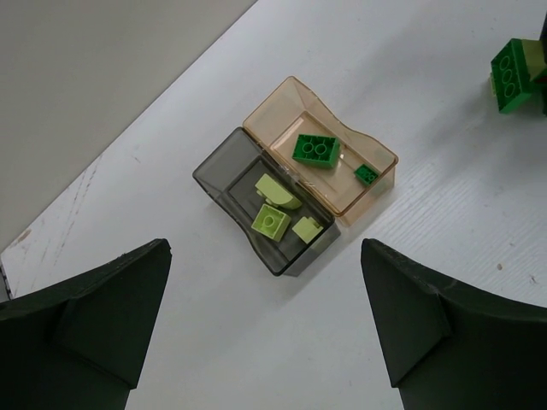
Input: If the photo were a map with north at the top, would the green lego at (314, 151) be south of the small green brick at (514, 87)?
Output: yes
Input: Approaching the small green brick at (514, 87) to sweep it apart from the green lego at (314, 151): come at it from the left or right, in camera terms?
Output: left
Input: If you were aiming the camera, would you swing it right or left to put the small green brick at (514, 87) dead centre?
Output: right
Input: Holding the green lego at (314, 151) still, which way must the gripper be shifted, right or left as the camera sees it, to end up at the green lego at (314, 151)?
Output: right
